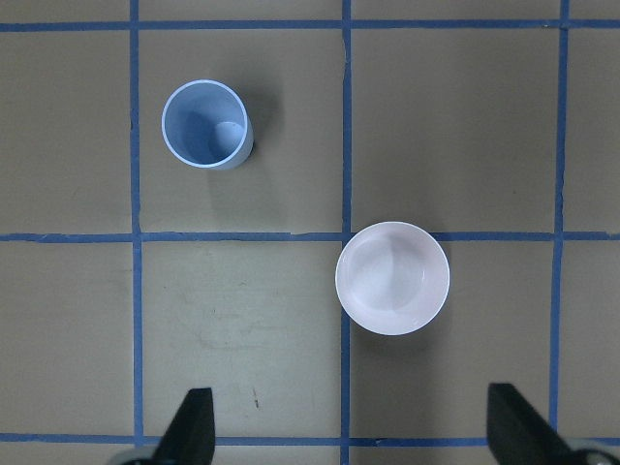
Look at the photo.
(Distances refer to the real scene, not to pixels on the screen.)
[request] How much distance lies between the spot at pixel [40, 368] and the spot at pixel [191, 241], point to point?
[reply] 23.2 cm
[request] camera to the spot at pixel [406, 134] distance pls
[reply] 50.8 cm
[request] In this picture, how far from the camera is the spot at pixel [323, 157]?
[reply] 51.0 cm
[request] Depth to the spot at pixel [595, 274], please.
[reply] 51.1 cm
[request] Can you tell how far the spot at pixel [40, 368] is from the camera?
[reply] 52.3 cm
[request] What's the camera's distance to the spot at pixel [191, 241]?
[reply] 51.5 cm
